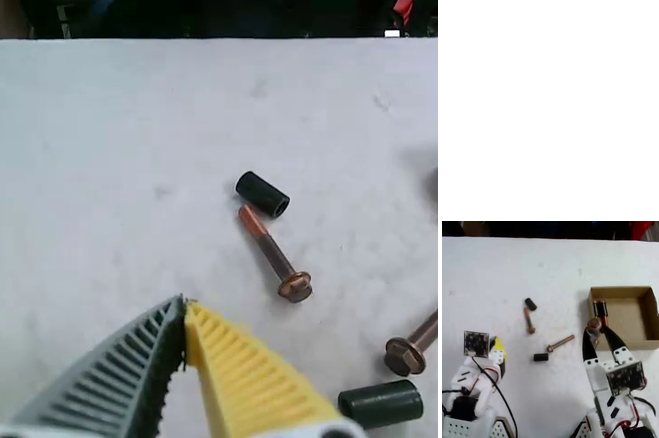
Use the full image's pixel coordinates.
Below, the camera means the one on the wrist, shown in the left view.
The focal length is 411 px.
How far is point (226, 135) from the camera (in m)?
0.346
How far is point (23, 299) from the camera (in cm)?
25.3
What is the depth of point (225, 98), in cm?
37.9
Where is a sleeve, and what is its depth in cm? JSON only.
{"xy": [264, 194], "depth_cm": 29.1}
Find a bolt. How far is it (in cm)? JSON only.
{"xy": [275, 256], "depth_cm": 26.2}
